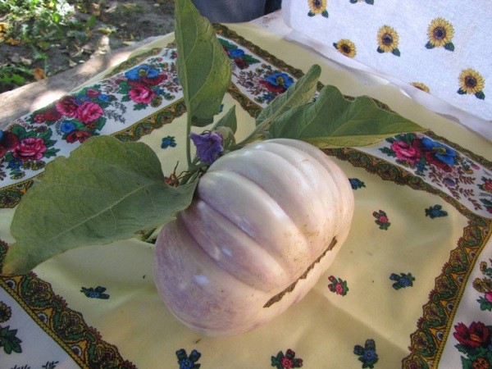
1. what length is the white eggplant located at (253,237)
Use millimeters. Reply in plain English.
It's 152 millimetres long.
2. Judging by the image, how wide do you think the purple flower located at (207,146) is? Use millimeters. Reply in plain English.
About 22 millimetres, judging by the image.
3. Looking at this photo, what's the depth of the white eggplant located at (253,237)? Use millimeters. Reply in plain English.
Approximately 476 millimetres.
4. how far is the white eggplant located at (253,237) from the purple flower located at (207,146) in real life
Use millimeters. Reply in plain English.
Around 90 millimetres.
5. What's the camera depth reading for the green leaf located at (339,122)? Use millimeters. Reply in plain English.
The green leaf located at (339,122) sits about 533 millimetres away.
